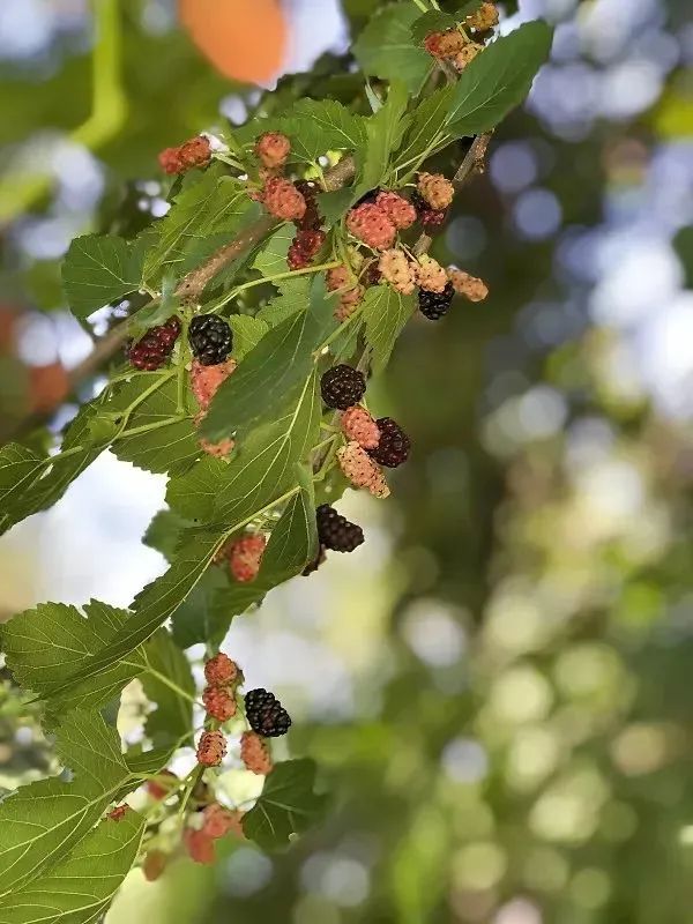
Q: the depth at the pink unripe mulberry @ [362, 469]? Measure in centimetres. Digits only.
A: 39.0
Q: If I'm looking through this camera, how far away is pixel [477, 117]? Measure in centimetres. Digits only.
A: 36.0
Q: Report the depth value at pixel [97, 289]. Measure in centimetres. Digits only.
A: 38.9
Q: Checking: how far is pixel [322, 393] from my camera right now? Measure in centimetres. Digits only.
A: 39.0
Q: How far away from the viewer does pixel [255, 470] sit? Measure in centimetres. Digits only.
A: 37.8
